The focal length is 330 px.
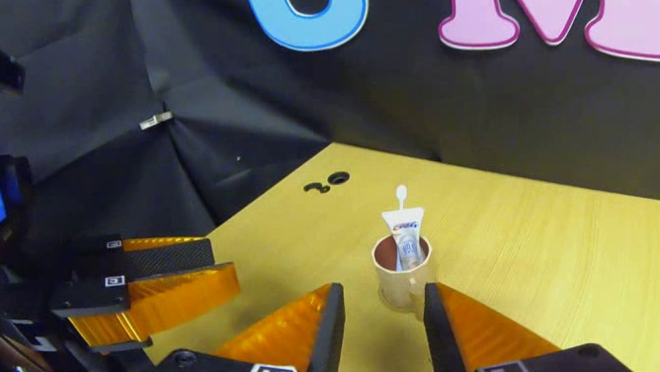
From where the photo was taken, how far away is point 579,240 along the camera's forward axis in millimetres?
384

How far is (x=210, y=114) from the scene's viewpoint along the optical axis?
2.715ft

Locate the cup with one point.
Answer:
[398,279]

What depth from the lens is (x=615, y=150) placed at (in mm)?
344

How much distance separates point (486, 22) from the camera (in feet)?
1.084

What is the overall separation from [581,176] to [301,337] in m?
0.561

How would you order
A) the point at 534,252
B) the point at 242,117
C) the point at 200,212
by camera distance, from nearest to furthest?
the point at 534,252 < the point at 242,117 < the point at 200,212

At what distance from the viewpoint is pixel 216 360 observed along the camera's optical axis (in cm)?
8.1

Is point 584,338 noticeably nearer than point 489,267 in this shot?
Yes

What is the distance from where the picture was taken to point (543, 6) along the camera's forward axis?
261mm

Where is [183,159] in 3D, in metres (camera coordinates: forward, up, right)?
(0.950, 0.081, -0.479)

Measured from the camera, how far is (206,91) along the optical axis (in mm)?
782

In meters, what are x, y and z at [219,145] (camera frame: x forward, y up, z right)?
(0.897, 0.125, -0.330)

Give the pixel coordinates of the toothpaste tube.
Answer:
[406, 234]

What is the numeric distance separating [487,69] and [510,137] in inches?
5.98

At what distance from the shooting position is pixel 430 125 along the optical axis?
572mm

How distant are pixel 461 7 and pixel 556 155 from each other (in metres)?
0.323

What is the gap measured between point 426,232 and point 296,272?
0.244 metres
